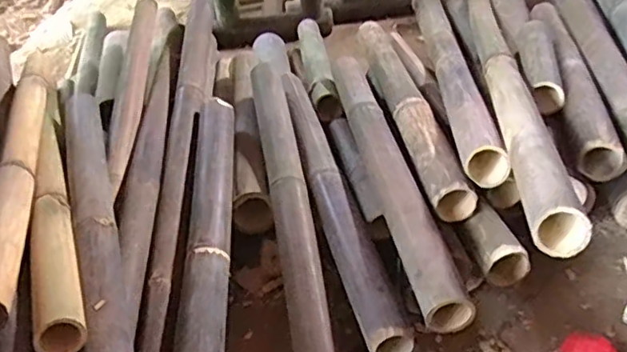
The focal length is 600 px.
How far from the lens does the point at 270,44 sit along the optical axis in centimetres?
145.7

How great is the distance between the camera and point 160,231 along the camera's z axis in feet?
2.704

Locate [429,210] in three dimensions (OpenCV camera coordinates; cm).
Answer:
(14.8, 4.4, 76.1)

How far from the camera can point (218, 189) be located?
2.816ft

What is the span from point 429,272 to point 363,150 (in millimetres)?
293

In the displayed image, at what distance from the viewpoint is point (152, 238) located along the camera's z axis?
0.808 meters

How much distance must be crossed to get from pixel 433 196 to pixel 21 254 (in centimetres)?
48.6

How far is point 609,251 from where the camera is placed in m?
0.845

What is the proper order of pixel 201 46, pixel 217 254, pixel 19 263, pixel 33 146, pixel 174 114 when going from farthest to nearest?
pixel 201 46, pixel 174 114, pixel 33 146, pixel 217 254, pixel 19 263

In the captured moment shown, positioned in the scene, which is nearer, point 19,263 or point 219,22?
point 19,263

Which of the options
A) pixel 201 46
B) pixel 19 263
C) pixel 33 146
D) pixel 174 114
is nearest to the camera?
pixel 19 263

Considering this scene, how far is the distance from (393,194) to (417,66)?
18.00 inches

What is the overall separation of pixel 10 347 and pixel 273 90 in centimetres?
61.3

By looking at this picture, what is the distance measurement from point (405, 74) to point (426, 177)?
312mm

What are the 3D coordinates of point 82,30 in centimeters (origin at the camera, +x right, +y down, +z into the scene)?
(-68.1, -43.1, 176.6)

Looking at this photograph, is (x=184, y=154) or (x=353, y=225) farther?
(x=184, y=154)

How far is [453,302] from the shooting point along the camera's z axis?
24.23 inches

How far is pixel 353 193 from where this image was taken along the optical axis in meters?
0.887

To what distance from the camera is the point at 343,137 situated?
3.295 feet

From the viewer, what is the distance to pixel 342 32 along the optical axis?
164.9cm

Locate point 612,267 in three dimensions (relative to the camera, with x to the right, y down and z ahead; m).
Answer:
(0.412, 0.126, 0.824)

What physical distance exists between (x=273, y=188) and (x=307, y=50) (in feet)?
1.916

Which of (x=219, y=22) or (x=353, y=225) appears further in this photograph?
(x=219, y=22)
